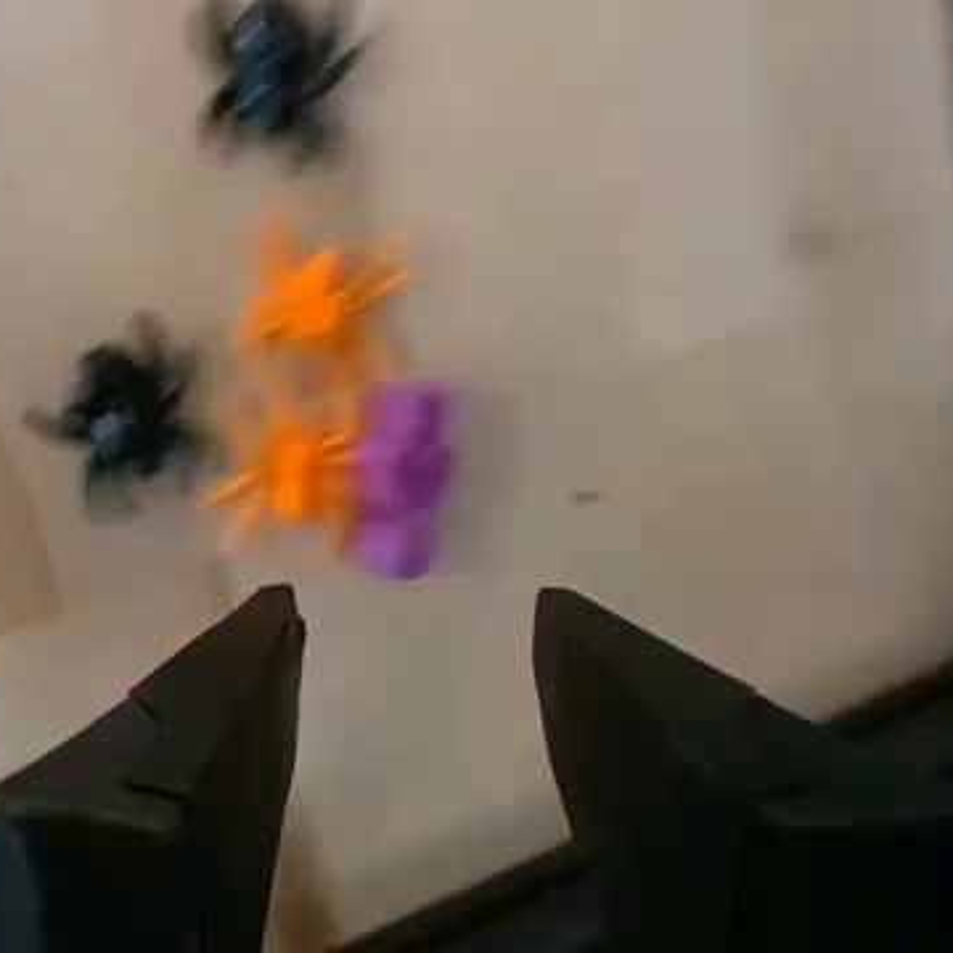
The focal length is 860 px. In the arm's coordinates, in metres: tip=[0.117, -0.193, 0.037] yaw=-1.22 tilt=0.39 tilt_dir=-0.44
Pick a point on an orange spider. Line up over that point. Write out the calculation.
Orange spider: at (300, 480)
Spot straight below the gripper: (325, 563)
Error right in the image ≈ -0.005 m
Error up in the image ≈ 0.017 m
Image right, in the arm's axes = (cos(yaw), sin(yaw)) = (cos(-1.22), sin(-1.22)) = (0.344, -0.939)
Image up, in the arm's axes = (-sin(yaw), cos(yaw)) = (0.939, 0.344)
Move = error right × image right + error up × image up = -0.005 × (0.344, -0.939) + 0.017 × (0.939, 0.344) = (0.014, 0.011) m
New position = tip + move = (0.117, -0.193) + (0.014, 0.011) = (0.131, -0.182) m
Length of the move = √(0.014² + 0.011²) = 0.018 m
Lined up before moving (within 0.02 m)? 0.018 < 0.02, so yes
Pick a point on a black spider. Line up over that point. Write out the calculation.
Black spider: at (276, 54)
Spot straight below the gripper: (325, 563)
Error right in the image ≈ -0.010 m
Error up in the image ≈ 0.090 m
Image right, in the arm's axes = (cos(yaw), sin(yaw)) = (cos(-1.22), sin(-1.22)) = (0.344, -0.939)
Image up, in the arm's axes = (-sin(yaw), cos(yaw)) = (0.939, 0.344)
Move = error right × image right + error up × image up = -0.010 × (0.344, -0.939) + 0.090 × (0.939, 0.344) = (0.081, 0.040) m
New position = tip + move = (0.117, -0.193) + (0.081, 0.040) = (0.198, -0.153) m
Length of the move = √(0.081² + 0.040²) = 0.090 m
Lined up before moving (within 0.02 m)? 0.090 ≥ 0.02, so no
